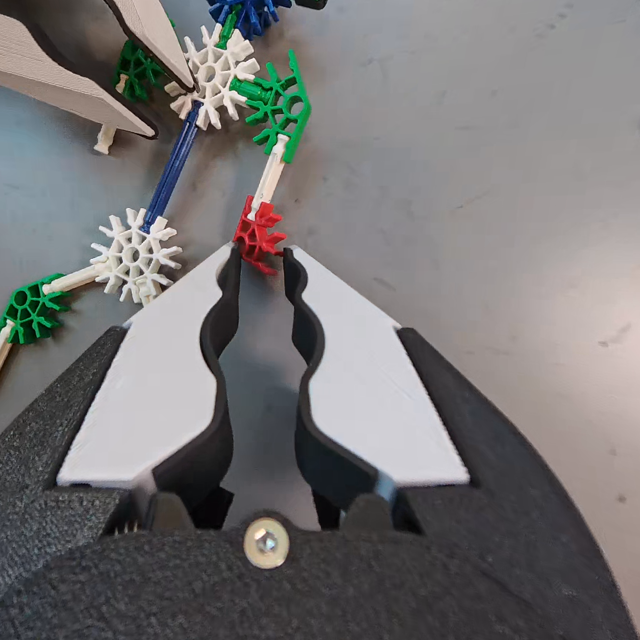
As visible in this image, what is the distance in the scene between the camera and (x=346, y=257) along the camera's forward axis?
0.158m

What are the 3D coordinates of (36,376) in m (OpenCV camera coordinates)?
(-0.124, 0.023, 0.156)

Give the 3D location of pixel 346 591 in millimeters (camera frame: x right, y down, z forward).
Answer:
(2, 32, 51)

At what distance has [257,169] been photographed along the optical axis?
0.515 feet

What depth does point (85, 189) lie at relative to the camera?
0.155 m

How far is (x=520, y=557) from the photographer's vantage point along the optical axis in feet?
0.201

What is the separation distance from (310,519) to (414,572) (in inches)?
4.55

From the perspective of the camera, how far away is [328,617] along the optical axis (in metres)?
0.049

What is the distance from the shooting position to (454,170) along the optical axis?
158 millimetres

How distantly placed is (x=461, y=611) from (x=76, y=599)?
0.045 meters

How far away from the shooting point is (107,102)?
12.2cm

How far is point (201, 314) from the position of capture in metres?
0.096

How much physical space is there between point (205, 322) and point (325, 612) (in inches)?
2.47

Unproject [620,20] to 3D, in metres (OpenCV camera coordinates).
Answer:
(0.110, -0.114, 0.158)

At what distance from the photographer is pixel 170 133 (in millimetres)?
156
